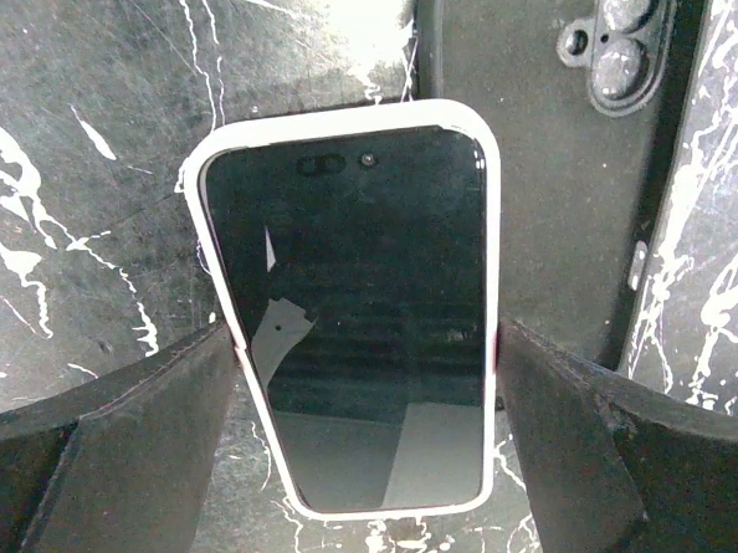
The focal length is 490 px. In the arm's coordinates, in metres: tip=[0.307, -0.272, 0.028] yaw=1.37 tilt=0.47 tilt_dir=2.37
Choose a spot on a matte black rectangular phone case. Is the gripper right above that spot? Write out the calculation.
Matte black rectangular phone case: pixel (502, 49)
Going straight down, the gripper lands at: (364, 330)
Error right in the picture: about 0.038 m
Error up in the picture: about 0.078 m
Picture right, in the arm's axes = (cos(yaw), sin(yaw)) = (cos(1.37), sin(1.37)) = (0.199, 0.980)
Picture up, in the arm's axes = (-sin(yaw), cos(yaw)) = (-0.980, 0.199)
Move = error right * picture right + error up * picture up = 0.038 * (0.199, 0.980) + 0.078 * (-0.980, 0.199) = (-0.069, 0.053) m
Goal = tip + move = (0.307, -0.272) + (-0.069, 0.053) = (0.238, -0.219) m
Distance to move = sqrt((-0.069)^2 + 0.053^2) = 0.087 m
Lined up (within 0.02 m)? 0.087 >= 0.02, so no
